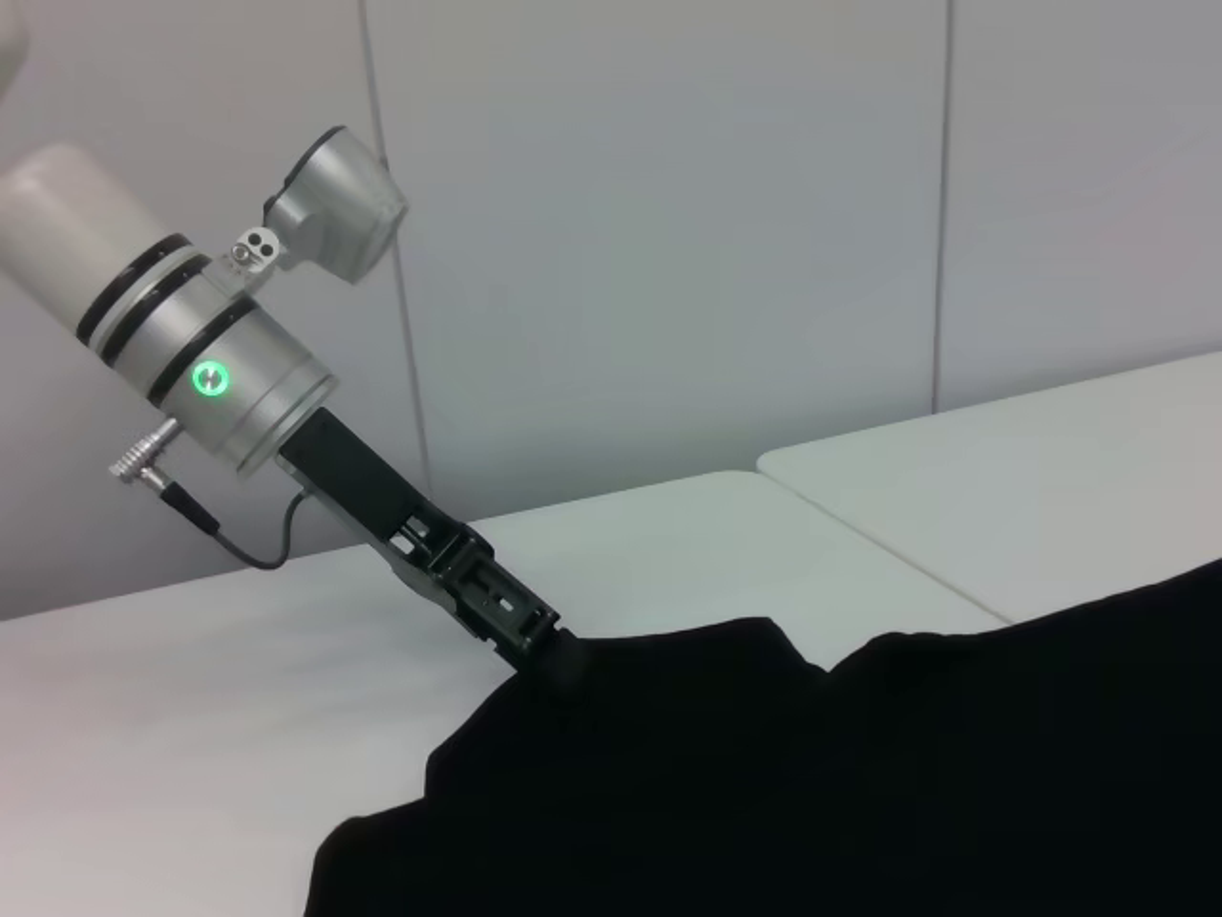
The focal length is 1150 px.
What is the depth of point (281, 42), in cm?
69.1
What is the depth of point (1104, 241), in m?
0.909
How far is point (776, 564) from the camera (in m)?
0.659
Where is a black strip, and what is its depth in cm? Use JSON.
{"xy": [172, 243], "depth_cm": 43.6}
